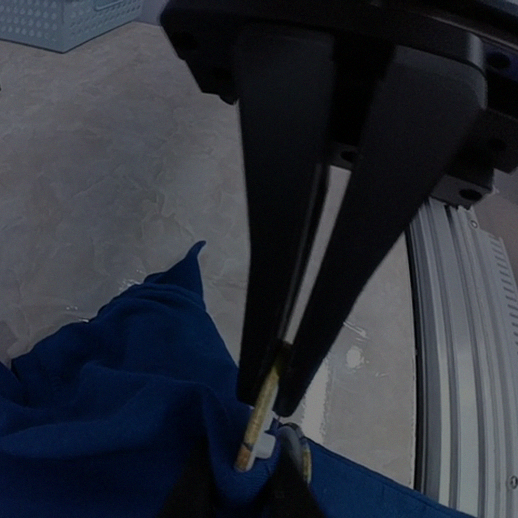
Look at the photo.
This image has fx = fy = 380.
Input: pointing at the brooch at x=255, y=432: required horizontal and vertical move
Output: 5mm right and 23mm up
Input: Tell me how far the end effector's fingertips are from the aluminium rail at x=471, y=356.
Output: approximately 258mm
